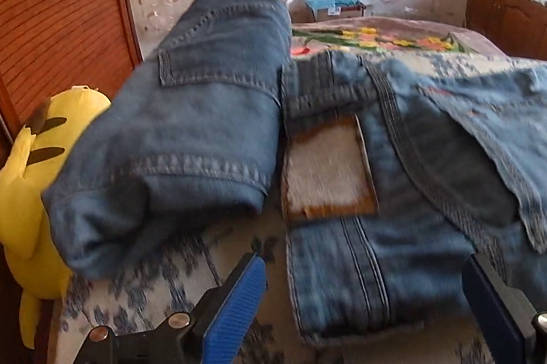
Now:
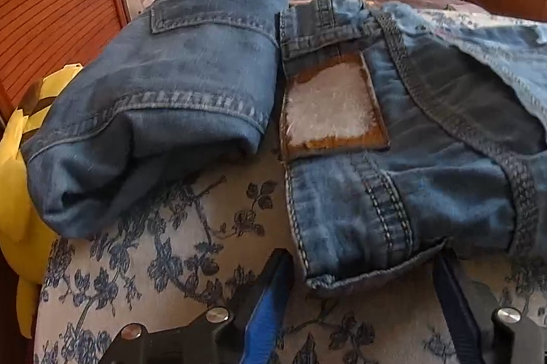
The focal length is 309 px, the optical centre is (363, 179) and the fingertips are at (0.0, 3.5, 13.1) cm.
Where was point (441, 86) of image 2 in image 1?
[429, 153]
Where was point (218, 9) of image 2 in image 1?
[223, 65]
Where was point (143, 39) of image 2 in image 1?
[152, 91]
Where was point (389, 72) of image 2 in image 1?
[382, 138]
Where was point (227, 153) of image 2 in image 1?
[234, 211]
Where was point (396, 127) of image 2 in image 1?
[386, 196]
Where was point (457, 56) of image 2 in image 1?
[447, 122]
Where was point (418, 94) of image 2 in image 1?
[408, 161]
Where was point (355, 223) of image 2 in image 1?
[343, 293]
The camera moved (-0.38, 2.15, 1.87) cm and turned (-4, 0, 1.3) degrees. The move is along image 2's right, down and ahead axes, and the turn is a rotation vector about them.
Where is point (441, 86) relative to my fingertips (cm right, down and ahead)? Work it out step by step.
In image 1: (429, 153)
Lens distortion: too large to triangulate
Depth by eye ≈ 14.9 cm
Right of the camera ≈ 4.0 cm
Down from the camera ≈ -4.7 cm
From the fingertips = (right, down, depth) - fingertips = (4.0, -4.7, 14.9) - (0.0, 3.5, 13.1) = (4.0, -8.2, 1.8) cm
Would the fingertips close on that exact spot? no
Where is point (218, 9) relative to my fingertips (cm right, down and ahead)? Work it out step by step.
In image 1: (223, 65)
Lens distortion: too large to triangulate
Depth by eye ≈ 16.1 cm
Right of the camera ≈ -9.3 cm
Down from the camera ≈ -11.0 cm
From the fingertips = (right, down, depth) - fingertips = (-9.3, -11.0, 16.1) - (0.0, 3.5, 13.1) = (-9.3, -14.5, 3.0) cm
Would the fingertips close on that exact spot? no
